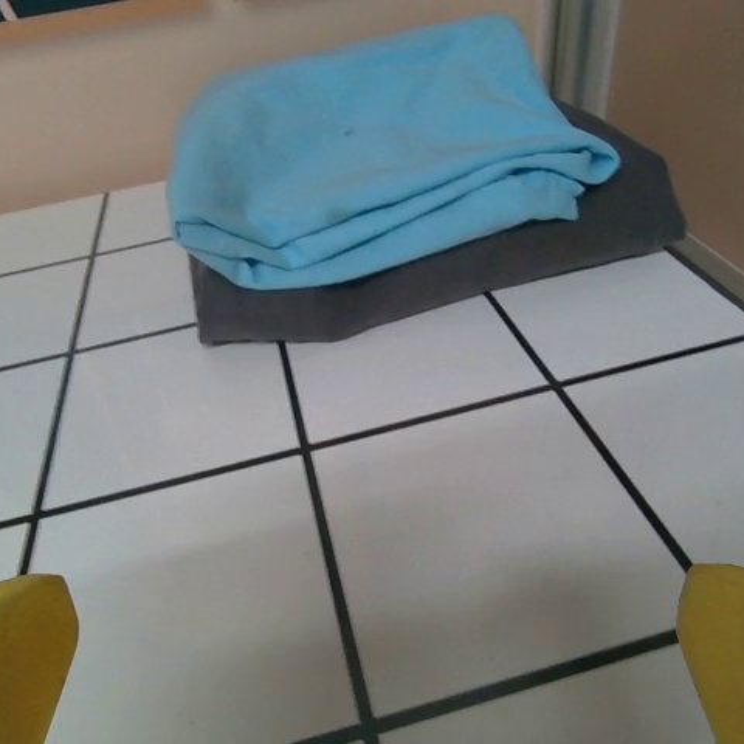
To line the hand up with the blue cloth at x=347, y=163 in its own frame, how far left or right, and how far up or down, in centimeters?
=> left: 0.8 centimeters; up: 3.5 centimeters
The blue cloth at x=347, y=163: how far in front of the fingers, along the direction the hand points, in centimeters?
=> approximately 22.8 centimeters
